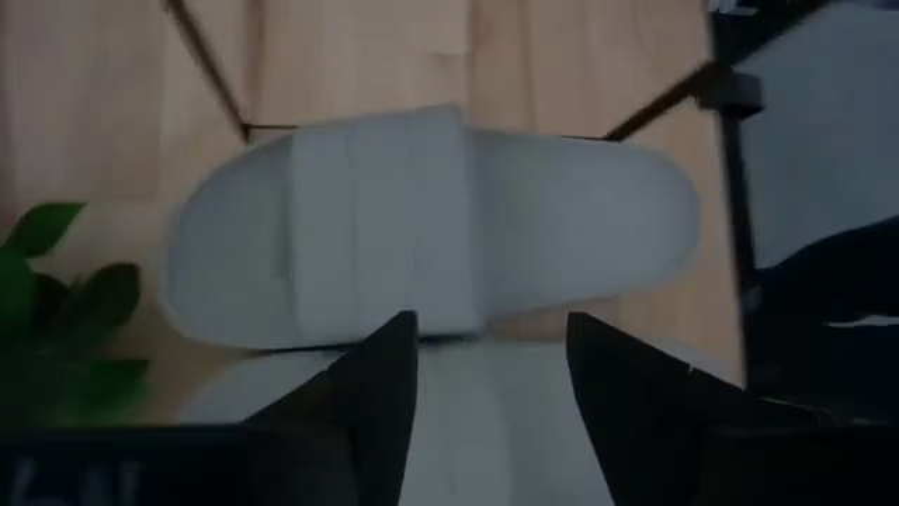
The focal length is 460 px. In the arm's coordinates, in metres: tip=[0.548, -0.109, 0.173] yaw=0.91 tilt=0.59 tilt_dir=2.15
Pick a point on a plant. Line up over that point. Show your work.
Plant: at (66, 387)
Going straight down, the gripper lands at: (442, 344)
Error right in the image ≈ -0.144 m
Error up in the image ≈ -0.017 m
Image right, in the arm's axes = (cos(yaw), sin(yaw)) = (cos(0.91), sin(0.91)) = (0.614, 0.790)
Image up, in the arm's axes = (-sin(yaw), cos(yaw)) = (-0.790, 0.614)
Move = error right × image right + error up × image up = -0.144 × (0.614, 0.790) + (-0.017) × (-0.790, 0.614) = (-0.075, -0.124) m
Target = tip + move = (0.548, -0.109) + (-0.075, -0.124) = (0.473, -0.233) m
Length of the move = √((-0.075)² + (-0.124)²) = 0.145 m
Lined up already (within 0.02 m)? 0.145 ≥ 0.02, so no
